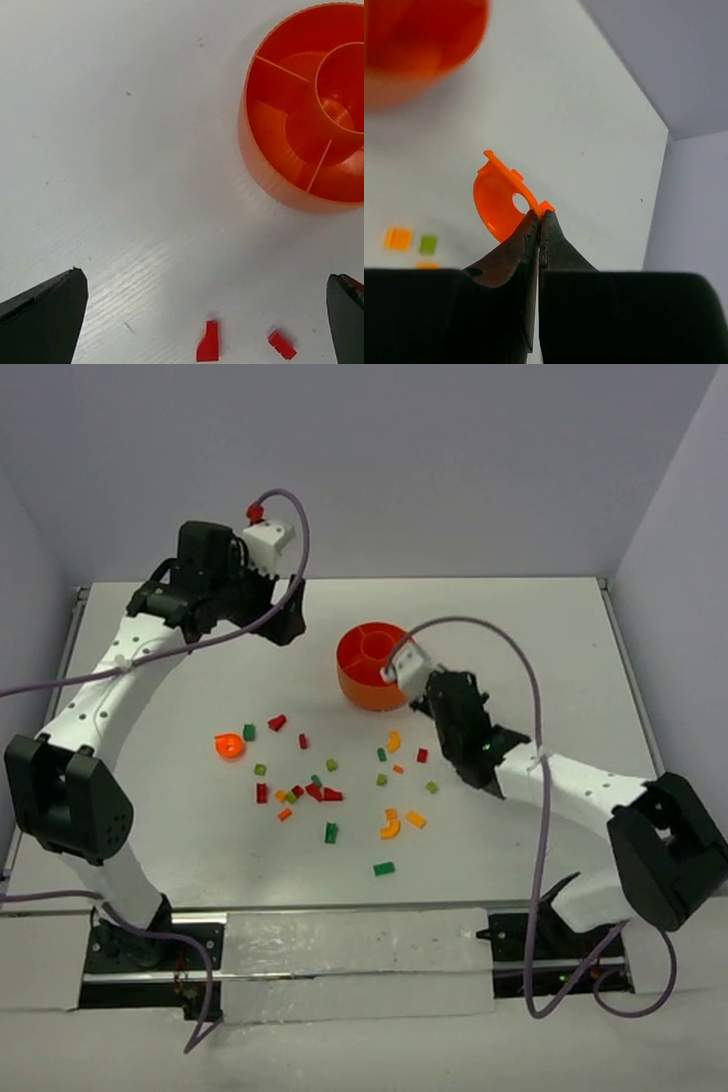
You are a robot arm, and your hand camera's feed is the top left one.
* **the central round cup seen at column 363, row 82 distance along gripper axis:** 208 millimetres.
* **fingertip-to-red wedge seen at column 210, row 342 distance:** 230 millimetres.
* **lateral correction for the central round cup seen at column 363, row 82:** Right.
